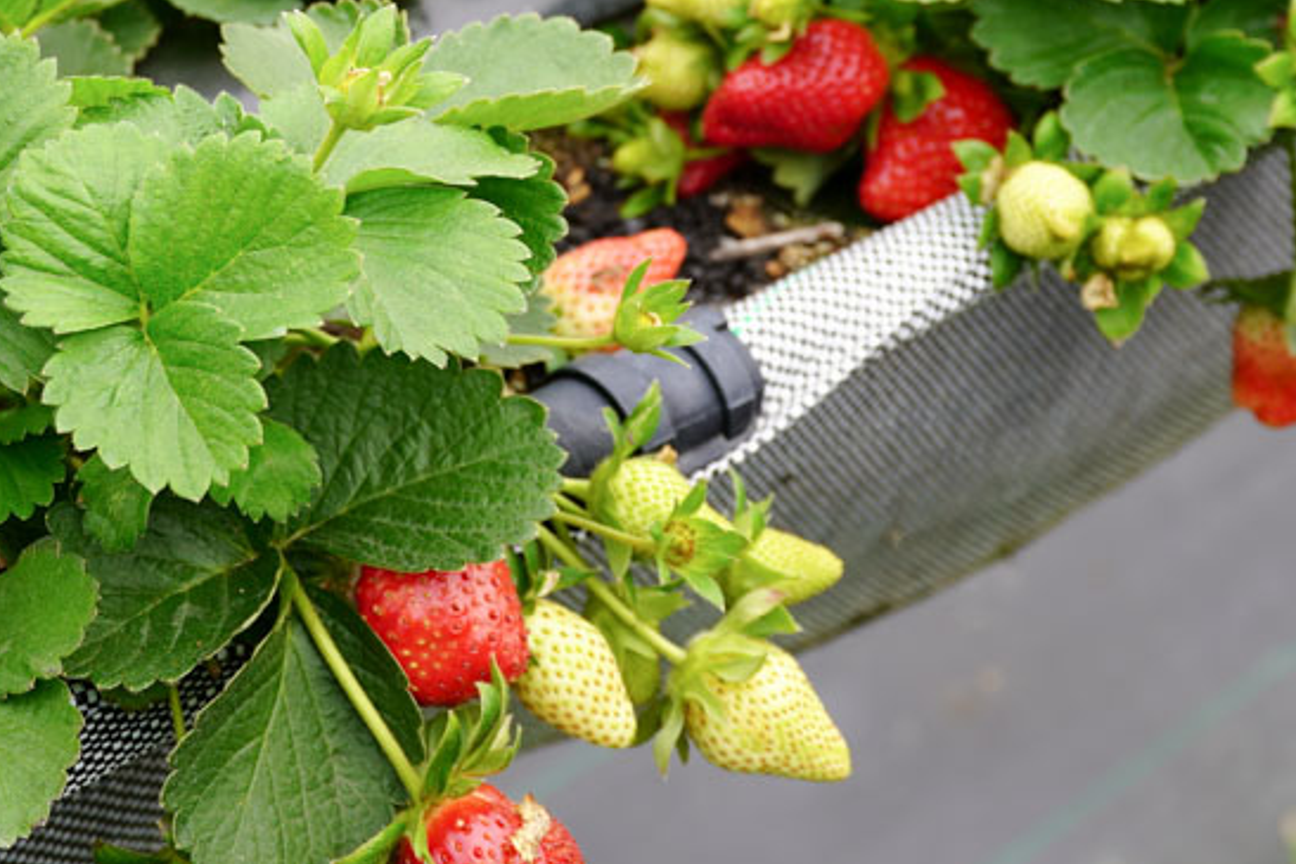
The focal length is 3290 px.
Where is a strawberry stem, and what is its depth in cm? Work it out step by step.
Pixel: (347, 682)
Endpoints: (280, 569), (418, 796)
Apparent size = sqrt((418 - 280)^2 + (796 - 569)^2) = 266 px
True size: about 5.6 cm
Distance from the camera = focal length * true size / apparent size = 3290 * 5.6 / 266 = 69.3 cm
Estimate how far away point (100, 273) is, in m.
0.660
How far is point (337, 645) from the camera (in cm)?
70.2
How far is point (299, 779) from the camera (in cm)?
68.4
